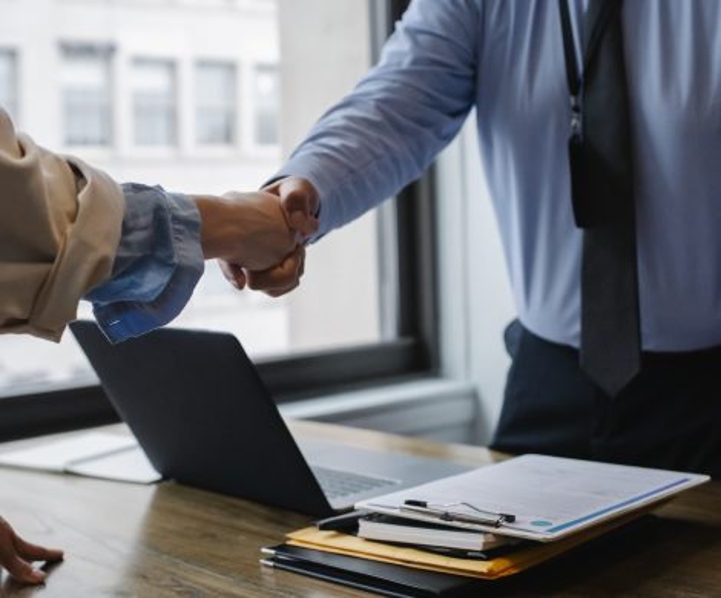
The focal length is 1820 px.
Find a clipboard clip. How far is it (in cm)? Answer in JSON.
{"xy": [454, 514], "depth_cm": 170.3}
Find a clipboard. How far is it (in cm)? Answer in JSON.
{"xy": [537, 497], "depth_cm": 178.8}
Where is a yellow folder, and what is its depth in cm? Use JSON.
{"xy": [450, 563], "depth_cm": 168.2}
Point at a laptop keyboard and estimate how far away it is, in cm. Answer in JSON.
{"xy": [347, 482], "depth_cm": 209.9}
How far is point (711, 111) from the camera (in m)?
2.183
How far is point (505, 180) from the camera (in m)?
2.424
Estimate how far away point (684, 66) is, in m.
2.207
